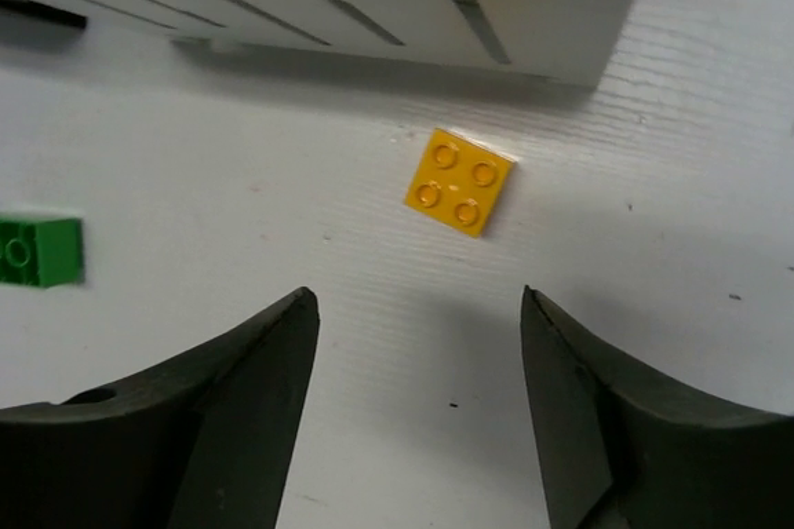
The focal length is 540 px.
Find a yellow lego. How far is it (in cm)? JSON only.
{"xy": [458, 182], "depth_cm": 20.0}
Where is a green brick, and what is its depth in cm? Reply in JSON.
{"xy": [42, 248], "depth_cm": 24.7}
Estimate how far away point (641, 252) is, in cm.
20.8
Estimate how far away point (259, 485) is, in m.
0.106
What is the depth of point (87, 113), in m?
0.256
